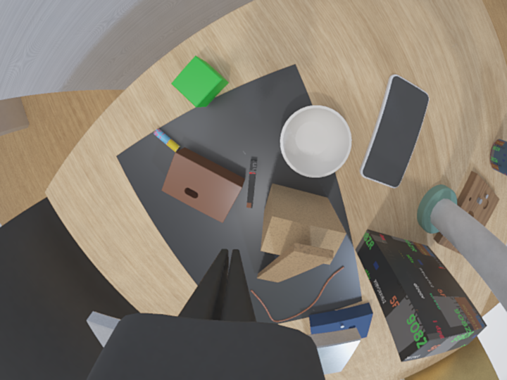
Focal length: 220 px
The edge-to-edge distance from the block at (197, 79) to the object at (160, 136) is 3 inches.
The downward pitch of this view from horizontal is 67 deg.
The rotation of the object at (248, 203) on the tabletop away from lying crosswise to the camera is 85 deg.
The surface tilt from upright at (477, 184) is 89 deg.
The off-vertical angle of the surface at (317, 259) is 55 deg.
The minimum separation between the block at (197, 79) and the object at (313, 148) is 3 inches.
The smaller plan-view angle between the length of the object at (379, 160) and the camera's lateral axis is 76 deg.
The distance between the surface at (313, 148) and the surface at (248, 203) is 5 inches.
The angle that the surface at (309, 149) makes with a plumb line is 90 deg.
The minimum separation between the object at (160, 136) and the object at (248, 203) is 4 inches.
